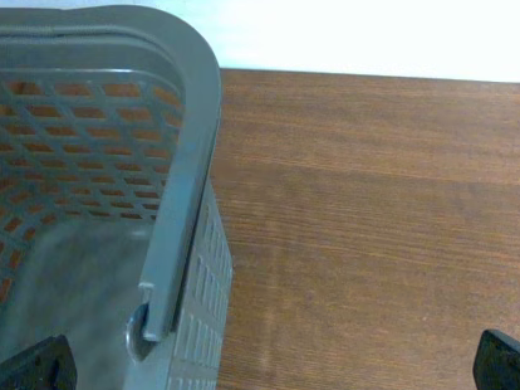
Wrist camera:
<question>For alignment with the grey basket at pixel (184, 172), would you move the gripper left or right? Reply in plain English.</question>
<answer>To grasp the grey basket at pixel (184, 172), the jaws have to slide left.</answer>
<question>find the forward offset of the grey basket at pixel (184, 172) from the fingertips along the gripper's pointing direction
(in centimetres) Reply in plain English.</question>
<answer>Only counting the approach direction, the grey basket at pixel (184, 172) is forward of the fingertip plane by 11.6 cm.</answer>
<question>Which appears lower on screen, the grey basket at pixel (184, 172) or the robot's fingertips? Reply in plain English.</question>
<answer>The robot's fingertips are lower in the picture.</answer>
